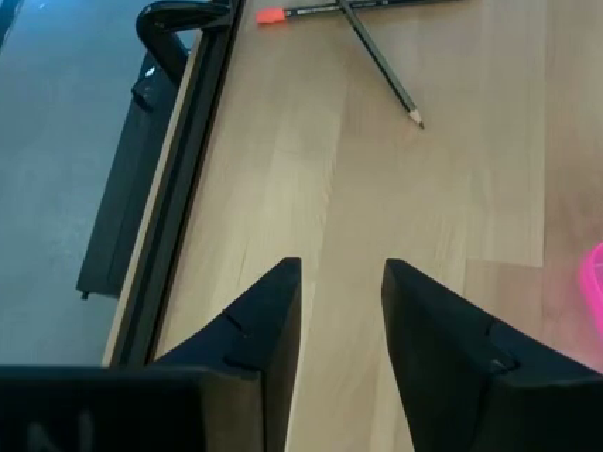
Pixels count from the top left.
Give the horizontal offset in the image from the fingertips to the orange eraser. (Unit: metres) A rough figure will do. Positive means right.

-0.04

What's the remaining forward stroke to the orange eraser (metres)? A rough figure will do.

0.31

